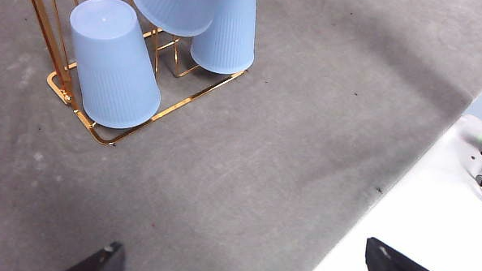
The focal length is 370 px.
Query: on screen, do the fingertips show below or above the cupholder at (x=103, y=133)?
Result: below
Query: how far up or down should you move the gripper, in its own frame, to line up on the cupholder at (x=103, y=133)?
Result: 5.1cm down
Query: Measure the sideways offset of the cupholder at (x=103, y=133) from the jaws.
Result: 17.0cm to the left
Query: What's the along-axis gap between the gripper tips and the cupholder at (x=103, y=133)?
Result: roughly 31.6cm
